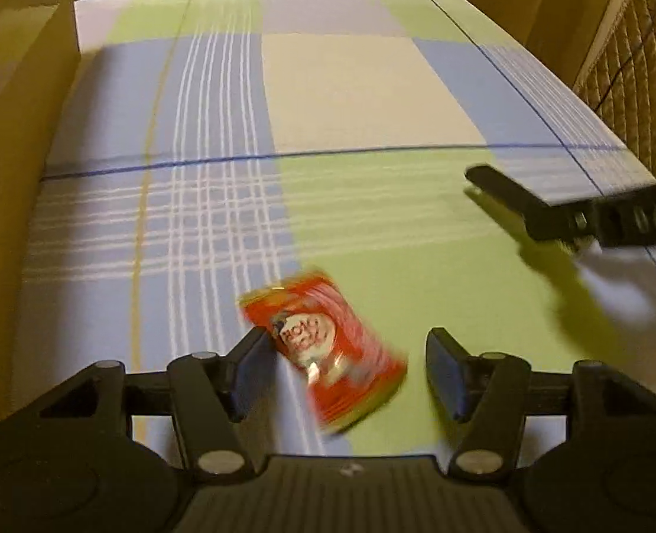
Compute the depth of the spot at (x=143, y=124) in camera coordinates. Maybe 25 centimeters.
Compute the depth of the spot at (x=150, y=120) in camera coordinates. Maybe 26 centimeters.
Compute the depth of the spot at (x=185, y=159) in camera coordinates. Maybe 24 centimeters.
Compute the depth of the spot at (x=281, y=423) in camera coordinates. Maybe 15 centimeters.
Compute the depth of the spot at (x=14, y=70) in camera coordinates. Maybe 16 centimeters.
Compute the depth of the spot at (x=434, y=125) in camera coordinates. Maybe 29 centimeters.
